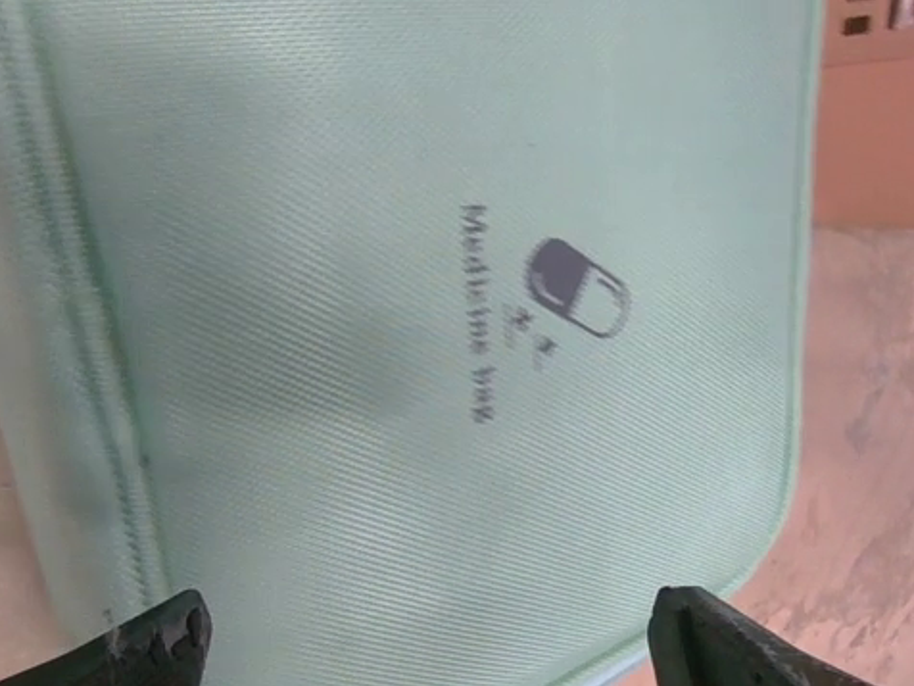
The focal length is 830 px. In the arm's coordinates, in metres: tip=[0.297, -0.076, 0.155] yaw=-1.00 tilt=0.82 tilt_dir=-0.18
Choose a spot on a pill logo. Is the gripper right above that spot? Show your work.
Pill logo: pixel (575, 287)
Spot straight below the gripper: (317, 526)
Offset right in the image ≈ 0.070 m
Offset up in the image ≈ 0.052 m
Image right, in the arm's axes = (cos(yaw), sin(yaw)) = (cos(-1.00), sin(-1.00)) = (0.540, -0.841)
Image up, in the arm's axes = (-sin(yaw), cos(yaw)) = (0.841, 0.540)
Move = offset right × image right + offset up × image up = 0.070 × (0.540, -0.841) + 0.052 × (0.841, 0.540) = (0.082, -0.031) m
New position = tip + move = (0.297, -0.076) + (0.082, -0.031) = (0.379, -0.107) m
Length of the move = √(0.082² + (-0.031)²) = 0.088 m
Lined up (within 0.02 m)? 0.088 ≥ 0.02, so no
